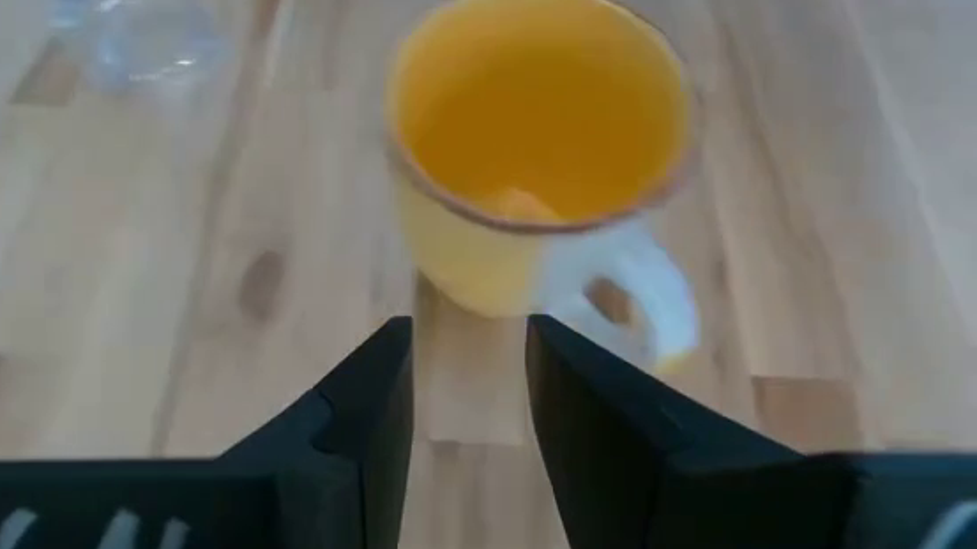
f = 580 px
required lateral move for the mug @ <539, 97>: right
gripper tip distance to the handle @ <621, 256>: 60 mm
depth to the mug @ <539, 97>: 202 mm
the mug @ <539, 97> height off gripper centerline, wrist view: up by 32 mm
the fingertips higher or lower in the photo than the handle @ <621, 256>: lower
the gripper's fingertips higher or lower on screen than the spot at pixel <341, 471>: higher
